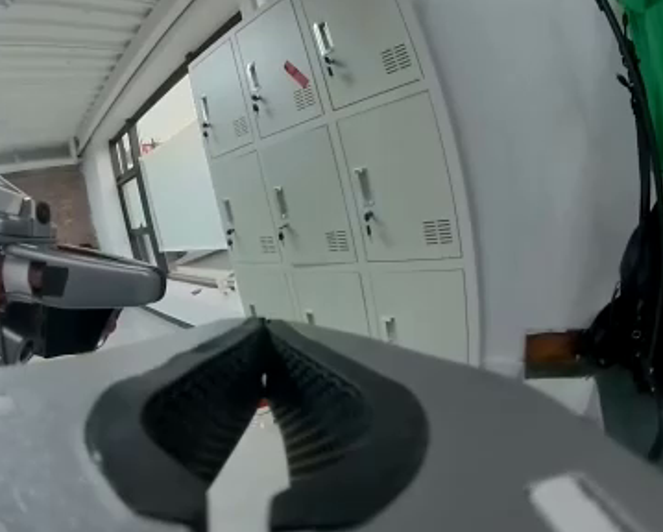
Query: How far off is the surface at x=172, y=318 from whoever took this picture?
Result: Roughly 112.0 inches.
Query: Depth reading at the surface at x=276, y=113?
Result: Roughly 29.7 inches.
Query: Estimate how far the surface at x=431, y=174 lies from the surface at x=170, y=244 in the physical scene.
Result: Roughly 122.1 inches.
Query: Depth to the surface at x=364, y=281, please.
Result: Roughly 33.0 inches.
Query: How far does the surface at x=132, y=205 lie from the point of view of this shot?
Result: Roughly 130.8 inches.
Query: the camera and the surface at x=283, y=172 more than 10 inches apart? (yes/no)
Result: Yes.
Query: Which is the more faraway one, the surface at x=170, y=244 or the surface at x=431, y=174?
Result: The surface at x=170, y=244.
